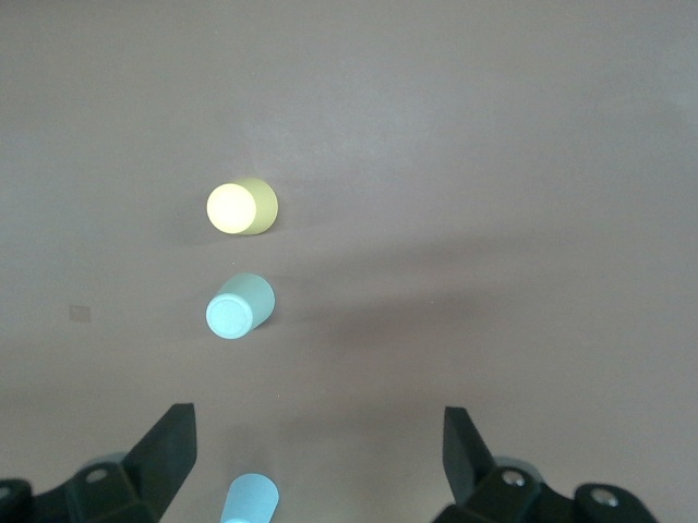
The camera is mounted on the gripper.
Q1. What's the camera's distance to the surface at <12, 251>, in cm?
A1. 57.6 centimeters

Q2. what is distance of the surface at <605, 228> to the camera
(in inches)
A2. 21.7 inches

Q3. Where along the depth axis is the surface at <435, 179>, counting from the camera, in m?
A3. 0.547 meters

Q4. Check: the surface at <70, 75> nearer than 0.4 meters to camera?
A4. No

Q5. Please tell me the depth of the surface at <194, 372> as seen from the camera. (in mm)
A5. 600 millimeters

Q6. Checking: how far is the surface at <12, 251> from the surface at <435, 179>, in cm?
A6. 58.5 centimeters

